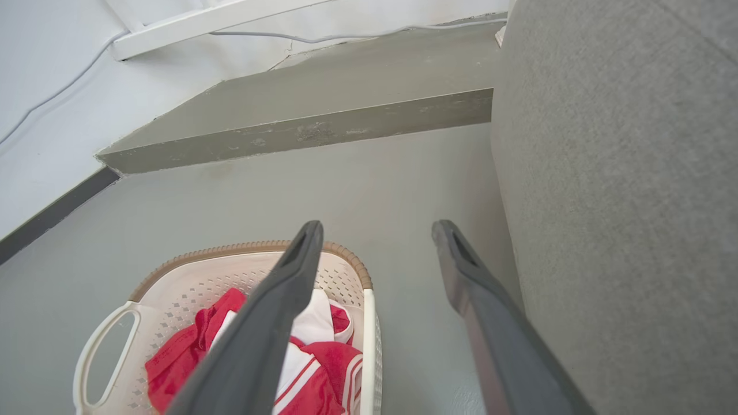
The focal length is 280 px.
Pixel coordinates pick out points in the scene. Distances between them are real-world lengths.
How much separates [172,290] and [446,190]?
412 millimetres

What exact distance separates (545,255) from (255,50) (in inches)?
35.11

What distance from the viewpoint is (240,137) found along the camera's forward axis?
0.618m

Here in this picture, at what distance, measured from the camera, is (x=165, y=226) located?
23.05 inches

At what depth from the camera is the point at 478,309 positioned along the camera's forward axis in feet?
0.237

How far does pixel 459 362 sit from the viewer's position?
0.322 m

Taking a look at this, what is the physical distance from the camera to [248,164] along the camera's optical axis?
2.106ft

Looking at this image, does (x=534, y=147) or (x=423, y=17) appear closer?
(x=534, y=147)

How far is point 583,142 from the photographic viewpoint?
0.483 feet

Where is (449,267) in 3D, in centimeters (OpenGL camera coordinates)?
(2.5, -1.9, -8.9)

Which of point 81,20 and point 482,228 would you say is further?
point 81,20

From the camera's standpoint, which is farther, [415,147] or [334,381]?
[415,147]

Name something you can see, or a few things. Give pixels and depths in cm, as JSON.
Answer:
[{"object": "sofa flank", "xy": [622, 173], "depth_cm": 12.1}, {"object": "basket", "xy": [190, 276], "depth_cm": 34.3}]

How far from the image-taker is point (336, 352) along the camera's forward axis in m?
0.321

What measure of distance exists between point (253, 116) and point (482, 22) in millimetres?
554

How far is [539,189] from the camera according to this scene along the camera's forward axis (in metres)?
0.195

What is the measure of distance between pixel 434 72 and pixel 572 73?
43.6 centimetres

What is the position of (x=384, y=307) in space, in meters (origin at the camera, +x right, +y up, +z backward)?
(0.021, -0.135, -0.378)
